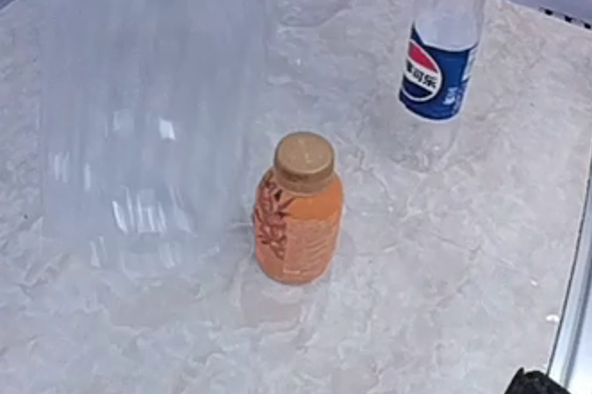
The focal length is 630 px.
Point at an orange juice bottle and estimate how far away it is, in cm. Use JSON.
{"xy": [300, 198], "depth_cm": 41.1}
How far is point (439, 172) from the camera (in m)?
0.553
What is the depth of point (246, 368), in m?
0.417
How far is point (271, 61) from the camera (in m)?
0.678
